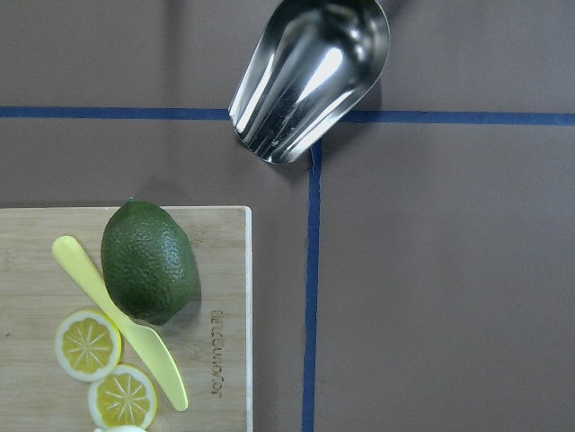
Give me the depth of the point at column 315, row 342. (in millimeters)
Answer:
353 millimeters, roughly.
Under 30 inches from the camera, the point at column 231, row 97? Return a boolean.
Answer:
True
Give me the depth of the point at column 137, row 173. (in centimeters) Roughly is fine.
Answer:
I'd estimate 37 centimeters.
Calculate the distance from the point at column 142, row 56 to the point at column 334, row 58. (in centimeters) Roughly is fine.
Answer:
Just about 17 centimeters.
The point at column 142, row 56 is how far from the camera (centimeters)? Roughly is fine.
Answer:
37 centimeters.
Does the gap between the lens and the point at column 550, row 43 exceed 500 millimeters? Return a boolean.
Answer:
False
